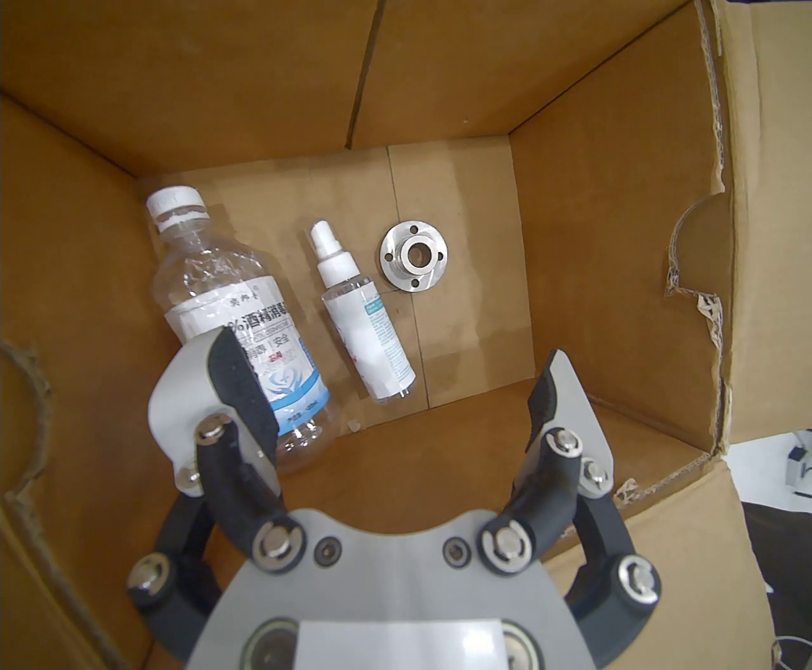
(1) Ignore everything else; how wide is the round metal flange seen at (414,255)?
1: 3.6 cm 2: 1.4 cm 3: 2.3 cm 4: 5.7 cm
Solution: 4
(2) Which is further into the scene, the round metal flange seen at (414,255) or the small spray bottle seen at (365,330)?
1: the round metal flange 2: the small spray bottle
Solution: 1
